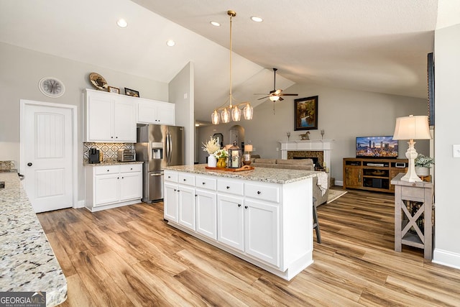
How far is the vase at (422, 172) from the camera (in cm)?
265.6
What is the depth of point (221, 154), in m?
3.094
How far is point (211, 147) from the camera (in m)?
3.307
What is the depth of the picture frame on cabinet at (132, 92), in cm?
519.1
